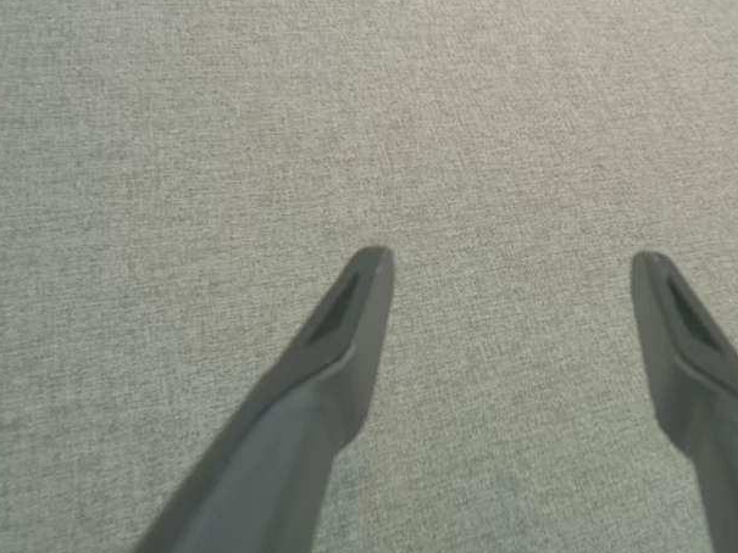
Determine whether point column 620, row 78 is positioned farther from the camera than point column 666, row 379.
yes
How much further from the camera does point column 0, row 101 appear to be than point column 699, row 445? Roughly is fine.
153 mm
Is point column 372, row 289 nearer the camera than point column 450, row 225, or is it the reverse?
point column 372, row 289
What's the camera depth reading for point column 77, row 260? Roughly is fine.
197 mm
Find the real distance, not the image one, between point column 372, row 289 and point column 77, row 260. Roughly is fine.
133 mm
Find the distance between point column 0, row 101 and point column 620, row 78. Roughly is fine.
245 mm
